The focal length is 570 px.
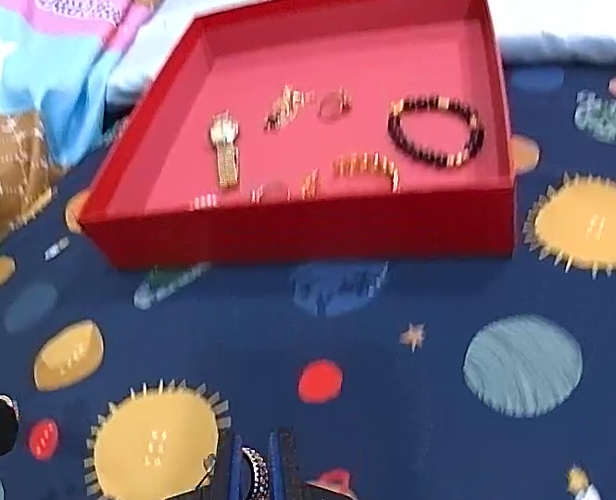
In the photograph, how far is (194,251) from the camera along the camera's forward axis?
316 mm

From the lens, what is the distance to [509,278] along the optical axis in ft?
0.850

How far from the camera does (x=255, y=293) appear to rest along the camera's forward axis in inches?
11.59

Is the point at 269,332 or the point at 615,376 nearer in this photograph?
the point at 615,376

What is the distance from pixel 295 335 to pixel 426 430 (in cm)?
8.1

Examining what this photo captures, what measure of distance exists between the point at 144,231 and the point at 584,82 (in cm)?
32.5

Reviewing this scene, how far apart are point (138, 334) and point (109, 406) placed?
0.046m

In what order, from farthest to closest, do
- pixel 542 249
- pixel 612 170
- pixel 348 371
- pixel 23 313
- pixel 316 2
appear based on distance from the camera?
pixel 316 2, pixel 23 313, pixel 612 170, pixel 542 249, pixel 348 371

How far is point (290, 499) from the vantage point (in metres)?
0.093

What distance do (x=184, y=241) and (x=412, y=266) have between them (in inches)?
4.85

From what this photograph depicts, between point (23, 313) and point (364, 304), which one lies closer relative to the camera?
point (364, 304)

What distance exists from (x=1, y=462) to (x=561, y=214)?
1.044 ft

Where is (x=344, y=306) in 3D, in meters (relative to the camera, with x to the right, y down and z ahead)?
(0.017, 0.026, 0.272)

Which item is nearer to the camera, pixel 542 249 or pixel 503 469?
pixel 503 469

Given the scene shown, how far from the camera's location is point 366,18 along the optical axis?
43.5cm

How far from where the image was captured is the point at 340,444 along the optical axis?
8.56 inches

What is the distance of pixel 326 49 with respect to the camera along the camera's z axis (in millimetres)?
445

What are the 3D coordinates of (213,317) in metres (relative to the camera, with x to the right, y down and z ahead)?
(-0.048, 0.034, 0.289)

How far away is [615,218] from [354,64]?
0.230m

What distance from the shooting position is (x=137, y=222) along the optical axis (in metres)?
0.303

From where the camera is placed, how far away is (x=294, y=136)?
38.2 centimetres

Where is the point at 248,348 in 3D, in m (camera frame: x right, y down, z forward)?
(-0.028, 0.047, 0.268)

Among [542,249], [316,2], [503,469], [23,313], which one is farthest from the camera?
[316,2]
